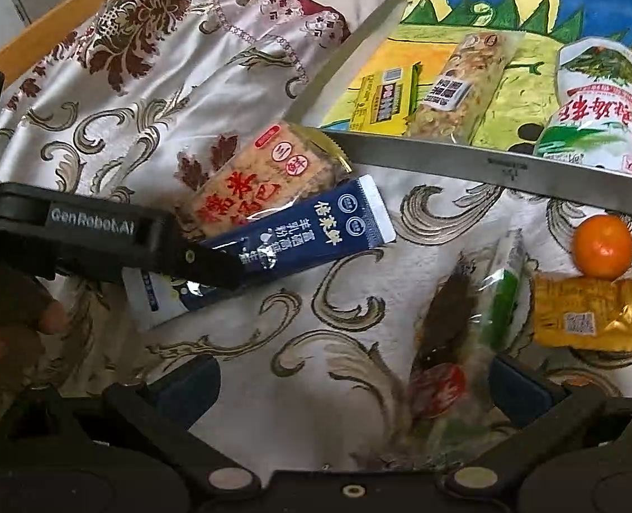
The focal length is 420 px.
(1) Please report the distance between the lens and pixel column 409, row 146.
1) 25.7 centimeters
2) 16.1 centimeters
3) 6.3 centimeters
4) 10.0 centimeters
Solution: 1
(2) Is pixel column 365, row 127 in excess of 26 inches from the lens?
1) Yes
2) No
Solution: 2
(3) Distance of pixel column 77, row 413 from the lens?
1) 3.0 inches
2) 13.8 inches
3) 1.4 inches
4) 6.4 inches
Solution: 1
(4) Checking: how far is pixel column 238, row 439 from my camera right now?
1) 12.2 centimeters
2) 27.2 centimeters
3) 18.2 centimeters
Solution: 3
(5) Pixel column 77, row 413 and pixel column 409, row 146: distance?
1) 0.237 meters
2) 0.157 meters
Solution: 1
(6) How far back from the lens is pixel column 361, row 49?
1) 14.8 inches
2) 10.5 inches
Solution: 1
